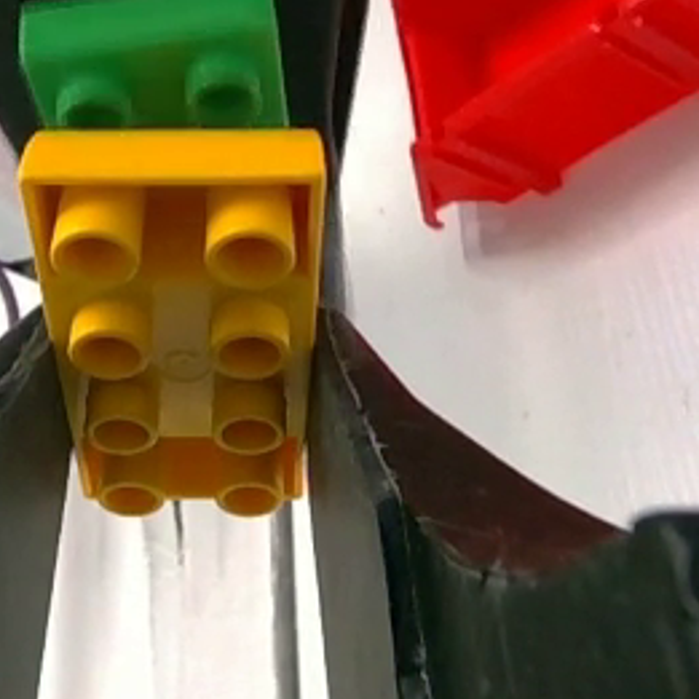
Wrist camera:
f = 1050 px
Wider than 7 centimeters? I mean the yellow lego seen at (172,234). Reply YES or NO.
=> NO
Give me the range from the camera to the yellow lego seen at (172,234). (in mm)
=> 114 millimeters
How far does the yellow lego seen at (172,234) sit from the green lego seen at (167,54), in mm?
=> 25 millimeters
